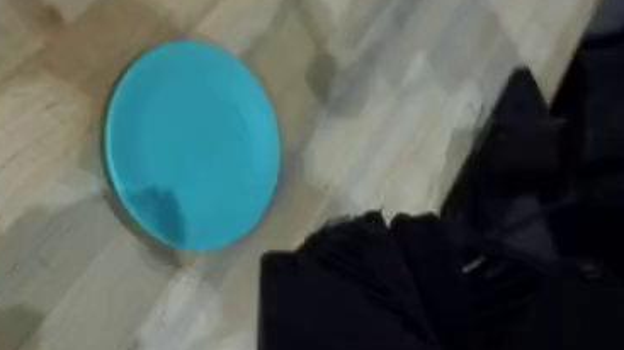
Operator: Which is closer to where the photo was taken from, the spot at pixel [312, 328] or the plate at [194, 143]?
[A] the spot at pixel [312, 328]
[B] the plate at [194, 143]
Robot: A
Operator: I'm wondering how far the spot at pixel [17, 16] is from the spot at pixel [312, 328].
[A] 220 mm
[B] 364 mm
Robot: A
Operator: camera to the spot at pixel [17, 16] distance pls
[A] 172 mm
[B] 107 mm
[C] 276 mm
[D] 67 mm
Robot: C
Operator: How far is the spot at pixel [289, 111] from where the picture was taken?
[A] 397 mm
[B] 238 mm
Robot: A
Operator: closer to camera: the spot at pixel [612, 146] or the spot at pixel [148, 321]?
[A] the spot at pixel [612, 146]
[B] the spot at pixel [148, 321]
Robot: B
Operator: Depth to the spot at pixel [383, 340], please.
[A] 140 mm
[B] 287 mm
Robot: A
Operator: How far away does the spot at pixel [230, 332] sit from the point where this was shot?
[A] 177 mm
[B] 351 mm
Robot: B
